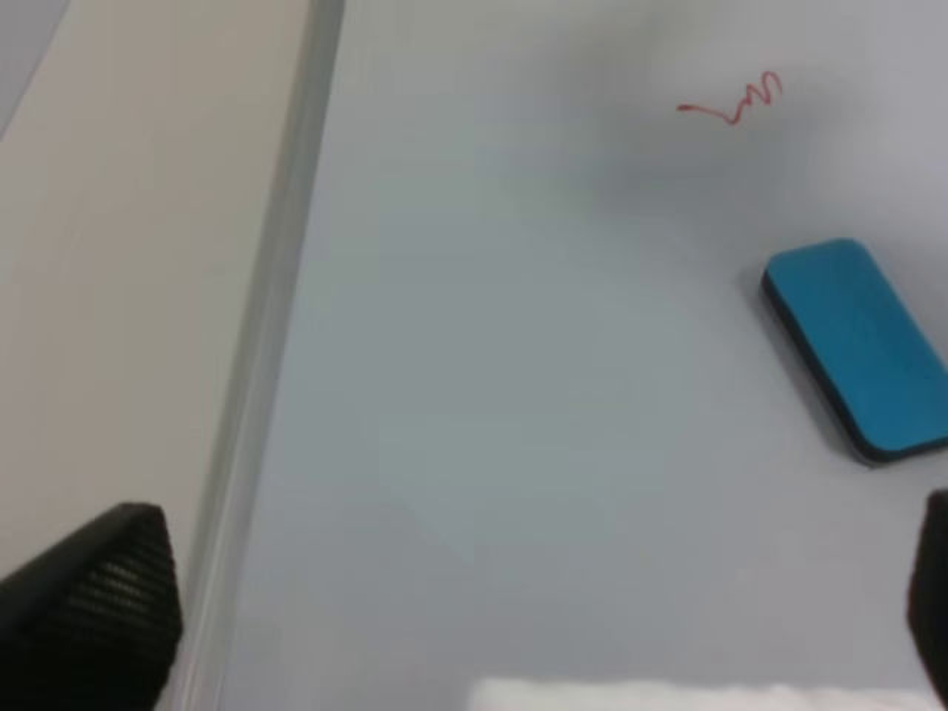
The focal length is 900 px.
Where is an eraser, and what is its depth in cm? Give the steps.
Position in the image: (861, 344)
Opposite edges: (813, 378), (913, 320)
Size in pixels = sqrt((913 - 813)**2 + (378 - 320)**2) = 116 px
True size ~ 5.1 cm
Depth = focal length * true size / size in pixels = 900 * 5.1 / 116 = 39.6 cm
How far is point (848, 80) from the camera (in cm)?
51.3
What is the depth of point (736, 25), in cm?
54.2
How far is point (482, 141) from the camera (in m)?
0.489
